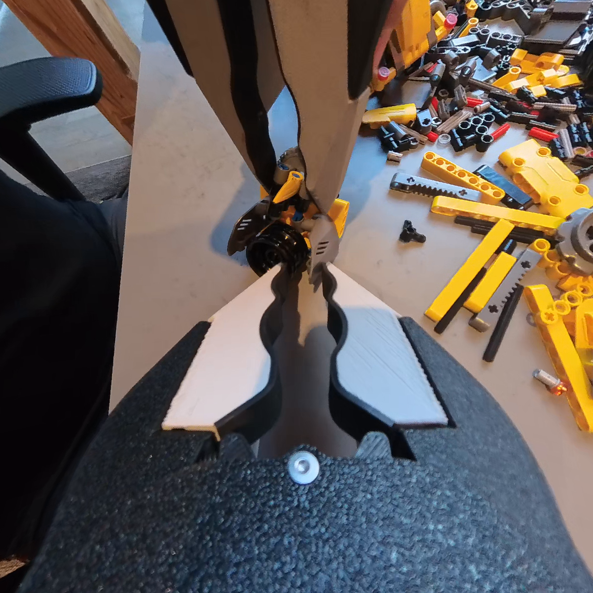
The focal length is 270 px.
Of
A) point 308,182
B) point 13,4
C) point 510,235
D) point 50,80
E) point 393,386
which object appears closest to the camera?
point 393,386

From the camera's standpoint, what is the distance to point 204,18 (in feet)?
0.306

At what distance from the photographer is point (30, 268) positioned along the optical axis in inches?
9.22

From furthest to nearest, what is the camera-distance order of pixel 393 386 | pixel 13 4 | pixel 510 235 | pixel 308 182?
pixel 13 4 > pixel 510 235 > pixel 308 182 > pixel 393 386

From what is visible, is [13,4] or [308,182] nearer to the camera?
[308,182]

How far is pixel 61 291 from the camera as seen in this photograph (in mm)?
250

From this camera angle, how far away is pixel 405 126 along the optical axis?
190 mm

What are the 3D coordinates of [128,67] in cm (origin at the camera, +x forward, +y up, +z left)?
(89.5, 74.6, 54.1)

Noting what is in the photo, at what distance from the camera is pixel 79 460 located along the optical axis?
0.255 metres

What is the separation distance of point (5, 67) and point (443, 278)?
1.824ft

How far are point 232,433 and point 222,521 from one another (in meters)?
0.017

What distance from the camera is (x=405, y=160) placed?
0.613 feet

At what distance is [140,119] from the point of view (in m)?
0.251

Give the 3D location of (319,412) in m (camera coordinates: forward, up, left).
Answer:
(0.147, -0.063, -0.013)

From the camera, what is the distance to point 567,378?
0.410 feet

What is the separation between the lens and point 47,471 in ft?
0.809

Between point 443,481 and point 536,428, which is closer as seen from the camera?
point 443,481

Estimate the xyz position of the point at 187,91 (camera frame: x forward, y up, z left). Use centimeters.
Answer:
(25.2, 18.9, 9.8)

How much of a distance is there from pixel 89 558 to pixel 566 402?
0.184 m

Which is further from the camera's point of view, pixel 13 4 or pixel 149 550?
pixel 13 4

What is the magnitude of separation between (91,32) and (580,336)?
1.250 metres

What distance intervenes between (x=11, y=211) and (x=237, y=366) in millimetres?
285

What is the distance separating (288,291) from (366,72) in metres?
0.115
